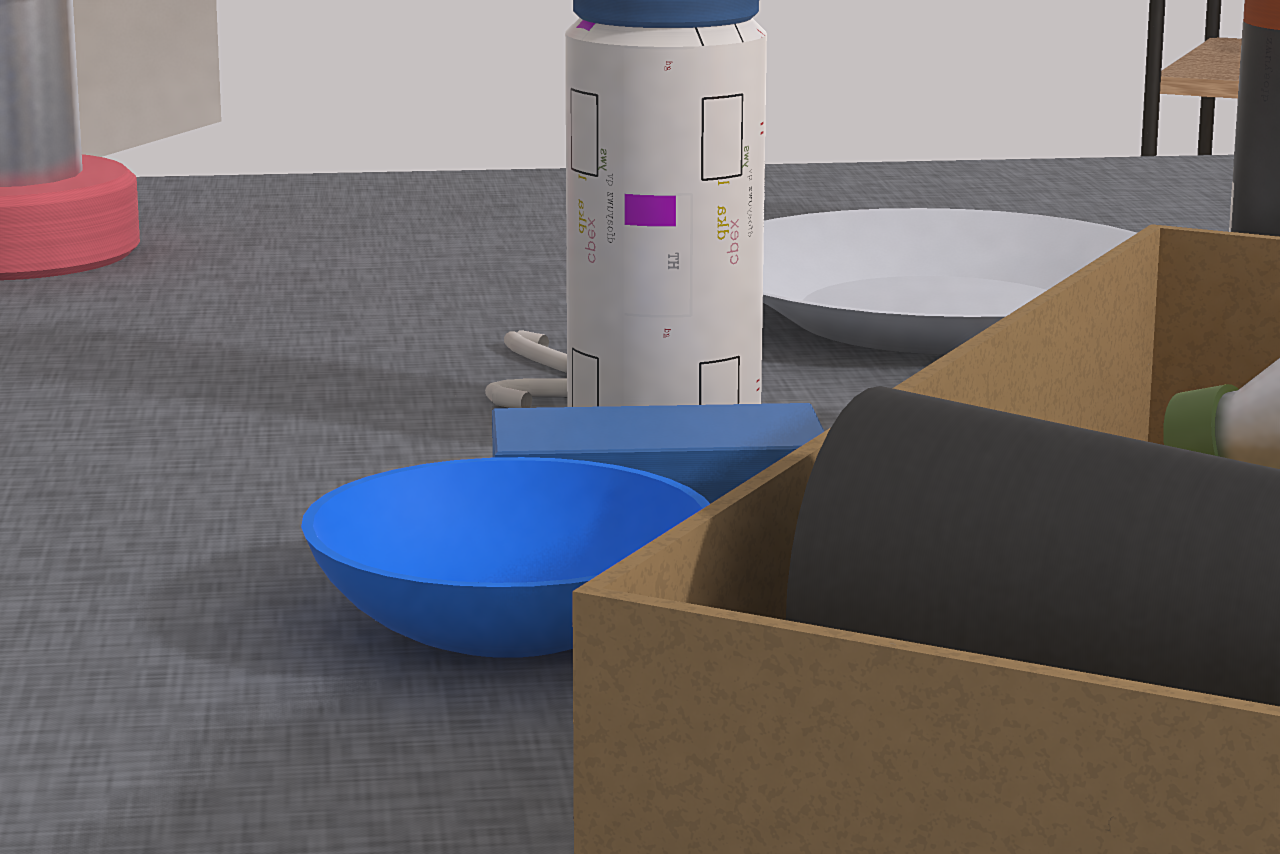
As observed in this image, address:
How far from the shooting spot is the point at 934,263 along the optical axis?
1.08 m

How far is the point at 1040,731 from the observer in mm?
459

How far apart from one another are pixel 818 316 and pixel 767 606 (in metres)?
0.40

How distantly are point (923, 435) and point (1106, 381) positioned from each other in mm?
268

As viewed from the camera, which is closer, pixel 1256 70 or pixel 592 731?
pixel 592 731

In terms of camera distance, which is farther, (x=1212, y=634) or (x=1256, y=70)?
(x=1256, y=70)

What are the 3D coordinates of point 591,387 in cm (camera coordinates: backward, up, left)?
(-83.3, 1.2, 1.5)

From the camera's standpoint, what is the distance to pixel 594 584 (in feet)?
1.64

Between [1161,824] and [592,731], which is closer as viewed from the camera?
[1161,824]

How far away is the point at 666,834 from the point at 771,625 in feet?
0.17

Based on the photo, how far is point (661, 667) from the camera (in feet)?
1.61

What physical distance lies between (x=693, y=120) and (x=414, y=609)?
219mm

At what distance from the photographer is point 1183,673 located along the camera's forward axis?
0.50 metres

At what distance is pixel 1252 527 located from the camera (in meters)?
0.50

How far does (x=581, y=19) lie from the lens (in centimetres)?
81.7

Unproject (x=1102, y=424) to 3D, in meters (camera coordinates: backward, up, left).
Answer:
(-0.787, 0.001, -0.138)

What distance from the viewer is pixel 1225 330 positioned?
2.674 ft

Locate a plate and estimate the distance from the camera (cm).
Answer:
(919, 271), 107.5 cm
